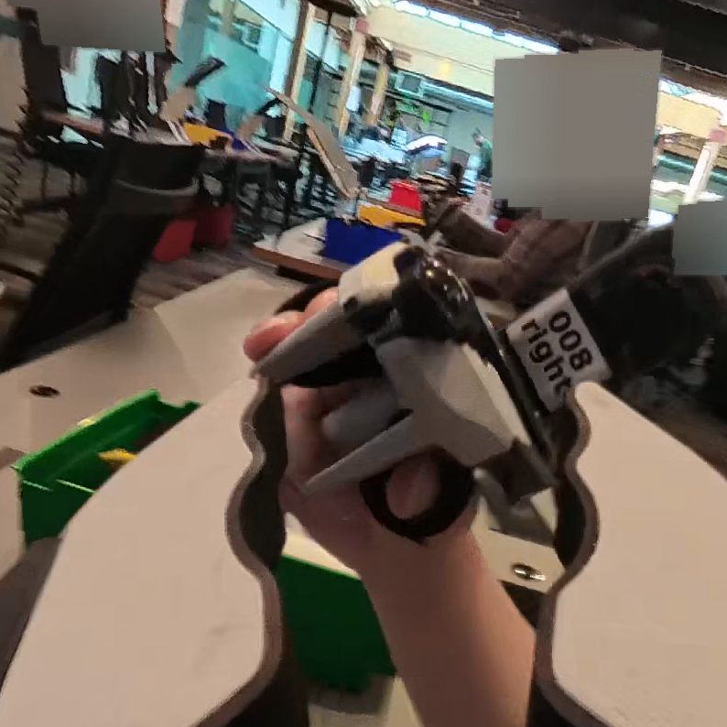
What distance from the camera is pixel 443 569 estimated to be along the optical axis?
1.048 ft

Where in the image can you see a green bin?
[80, 461]

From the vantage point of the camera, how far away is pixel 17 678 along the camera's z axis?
7.2 cm

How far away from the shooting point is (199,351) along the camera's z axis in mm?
1295

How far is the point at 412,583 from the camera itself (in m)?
0.32

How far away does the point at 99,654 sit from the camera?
0.07 meters
